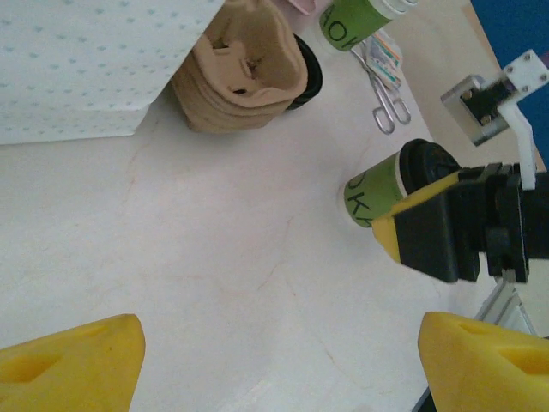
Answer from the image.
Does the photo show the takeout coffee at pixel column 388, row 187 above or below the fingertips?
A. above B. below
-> A
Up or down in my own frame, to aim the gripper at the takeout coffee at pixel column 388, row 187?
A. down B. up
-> A
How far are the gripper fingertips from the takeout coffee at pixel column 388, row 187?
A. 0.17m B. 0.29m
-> B
